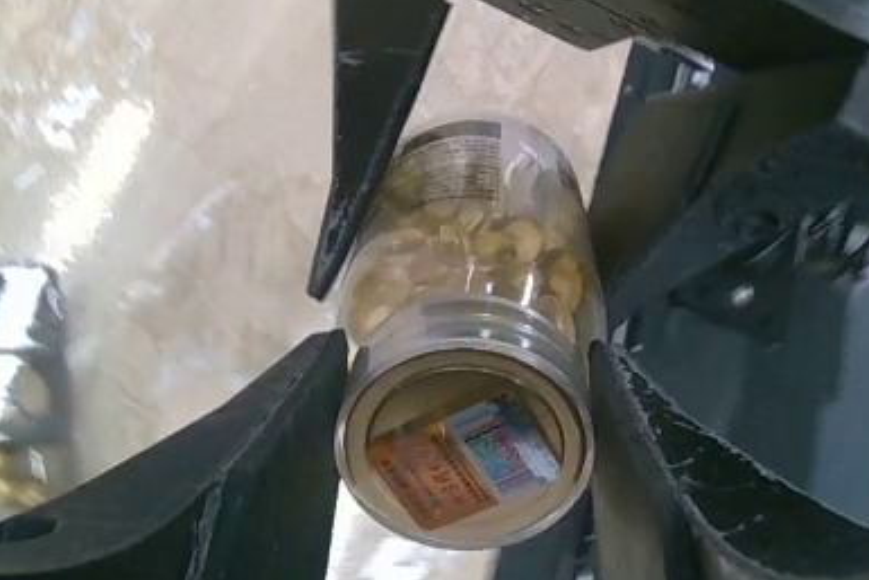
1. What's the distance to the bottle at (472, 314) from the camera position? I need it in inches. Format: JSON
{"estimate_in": 5.3}
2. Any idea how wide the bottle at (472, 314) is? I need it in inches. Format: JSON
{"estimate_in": 1.7}
